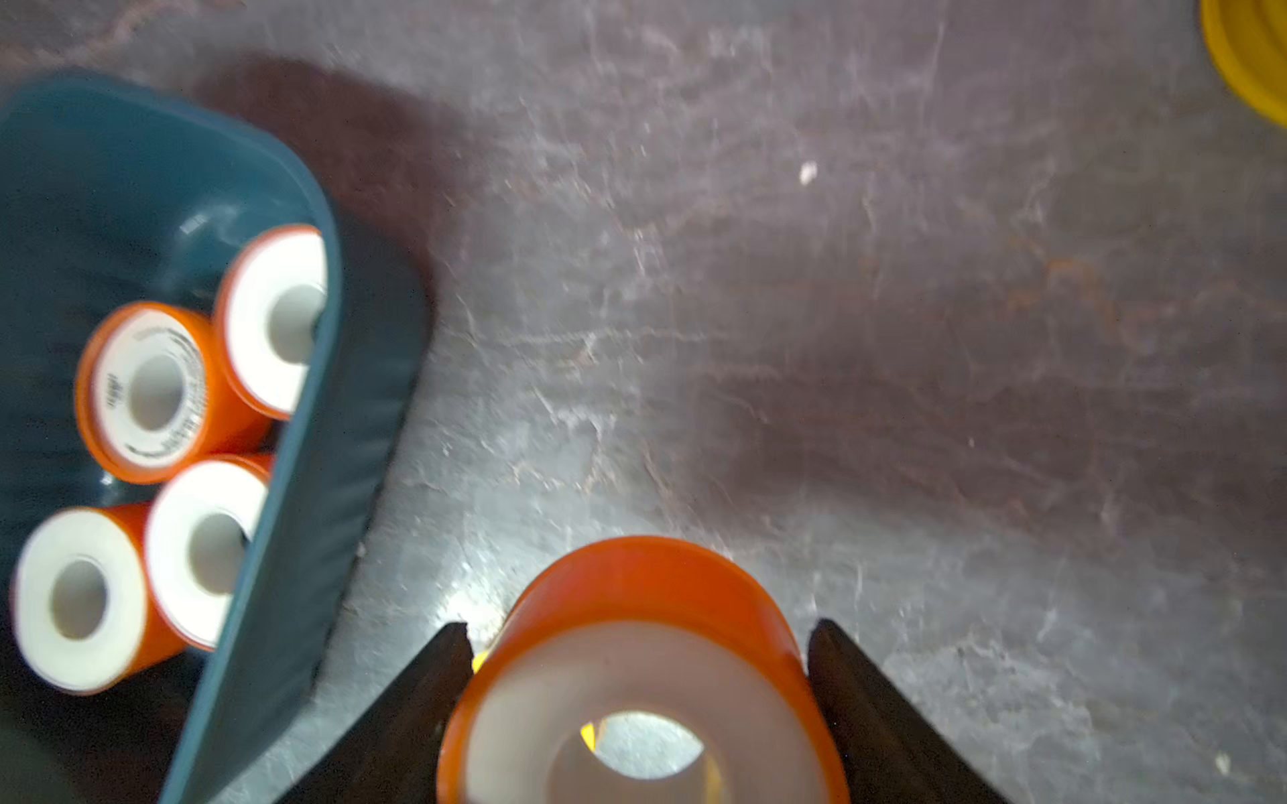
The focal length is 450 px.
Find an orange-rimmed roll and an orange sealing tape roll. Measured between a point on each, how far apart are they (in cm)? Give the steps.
Orange-rimmed roll: at (208, 506), depth: about 17.9 cm
Orange sealing tape roll: at (270, 305), depth: about 18.2 cm
Difference in the image plane: about 7.8 cm
Depth difference = 18.2 - 17.9 = 0.3 cm
Total distance = sqrt(difference in the image plane^2 + depth difference^2) = sqrt(7.8^2 + 0.3^2) = 7.8 cm
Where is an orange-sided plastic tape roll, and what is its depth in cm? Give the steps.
Pixel: (163, 411)
Edge pixels: (107, 317), (195, 460)
Span in pixels = sqrt((195 - 107)^2 + (460 - 317)^2) = 168 px
Actual span: about 7.0 cm
Depth = focal length * actual span / span in pixels = 450 * 7.0 / 168 = 18.8 cm
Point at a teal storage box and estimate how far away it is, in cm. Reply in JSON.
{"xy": [141, 185], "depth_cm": 19.1}
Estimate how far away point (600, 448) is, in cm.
18.6
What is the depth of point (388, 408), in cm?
17.3
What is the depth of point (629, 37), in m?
0.190
